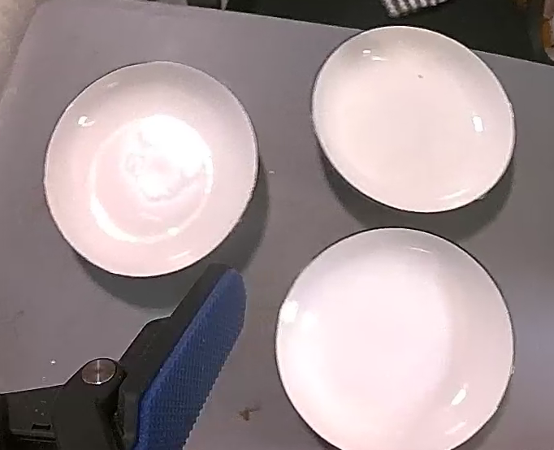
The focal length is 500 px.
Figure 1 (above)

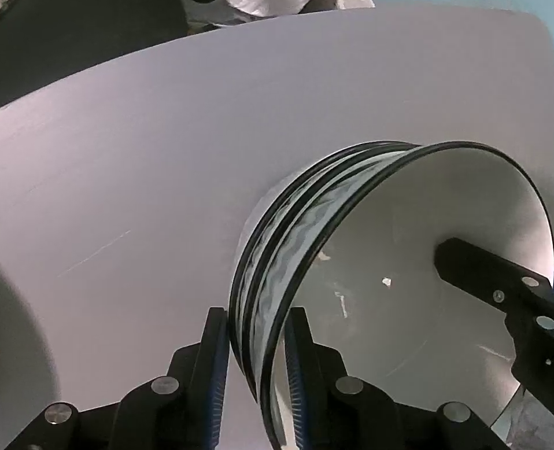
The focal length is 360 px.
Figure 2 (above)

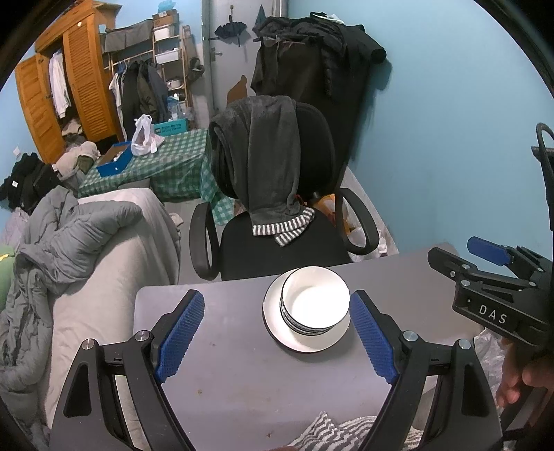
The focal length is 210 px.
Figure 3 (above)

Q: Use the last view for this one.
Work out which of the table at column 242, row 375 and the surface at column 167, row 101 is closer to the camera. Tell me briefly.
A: the table at column 242, row 375
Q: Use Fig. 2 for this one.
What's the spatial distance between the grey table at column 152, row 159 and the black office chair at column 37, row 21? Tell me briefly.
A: 346 millimetres or so.
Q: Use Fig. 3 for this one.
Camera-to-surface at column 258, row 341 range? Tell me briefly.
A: 381 millimetres.
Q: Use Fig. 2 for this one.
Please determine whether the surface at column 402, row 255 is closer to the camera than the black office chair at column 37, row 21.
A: Yes.
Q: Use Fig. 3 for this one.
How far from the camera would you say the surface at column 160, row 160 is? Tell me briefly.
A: I'd estimate 1253 millimetres.
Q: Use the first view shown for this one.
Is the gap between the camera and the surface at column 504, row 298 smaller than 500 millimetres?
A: Yes.
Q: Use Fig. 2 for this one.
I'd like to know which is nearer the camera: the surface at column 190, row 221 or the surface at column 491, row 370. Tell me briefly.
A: Closer: the surface at column 491, row 370
